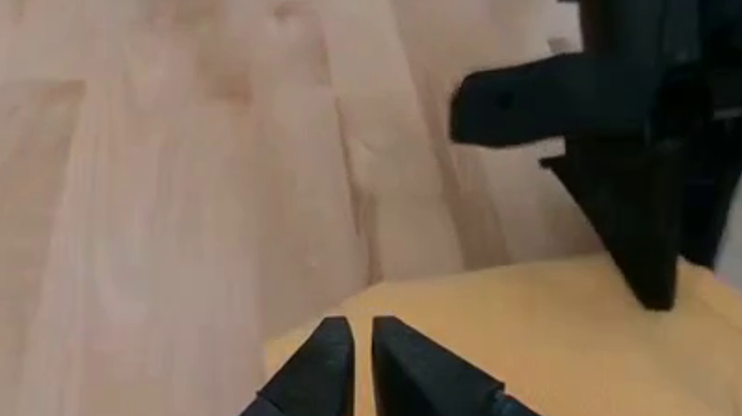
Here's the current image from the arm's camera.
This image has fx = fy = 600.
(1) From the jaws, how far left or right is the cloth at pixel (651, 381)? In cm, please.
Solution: right 11.6
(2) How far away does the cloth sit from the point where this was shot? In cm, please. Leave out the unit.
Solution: 21.7
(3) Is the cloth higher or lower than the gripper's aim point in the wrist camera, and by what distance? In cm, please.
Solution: down 6.4
